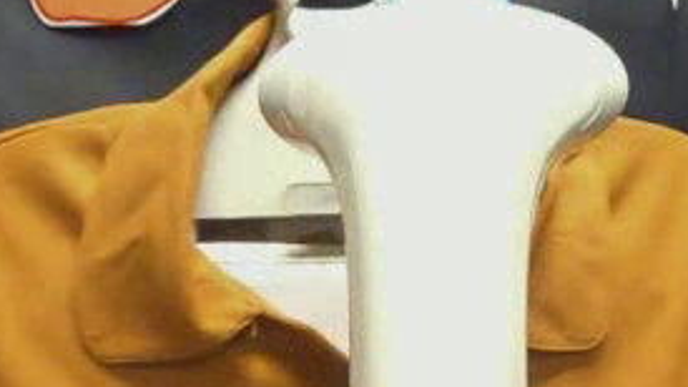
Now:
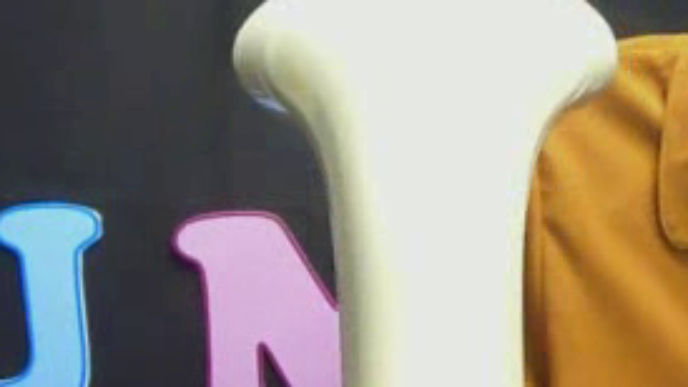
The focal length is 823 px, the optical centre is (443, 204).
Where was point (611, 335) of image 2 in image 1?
out of view
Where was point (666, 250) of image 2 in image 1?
[94, 363]
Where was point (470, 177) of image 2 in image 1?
moved
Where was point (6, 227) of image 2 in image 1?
out of view
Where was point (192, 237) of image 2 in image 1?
out of view
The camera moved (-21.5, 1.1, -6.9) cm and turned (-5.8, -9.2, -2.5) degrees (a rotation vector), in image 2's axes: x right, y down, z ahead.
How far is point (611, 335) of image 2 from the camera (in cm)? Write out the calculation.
Match in image 1: out of view, so can't triangulate
Estimated depth ≈ 41.2 cm
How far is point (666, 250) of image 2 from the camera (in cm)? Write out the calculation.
Match in image 1: (94, 363)
Lens distortion: too large to triangulate
Estimated depth ≈ 41.5 cm
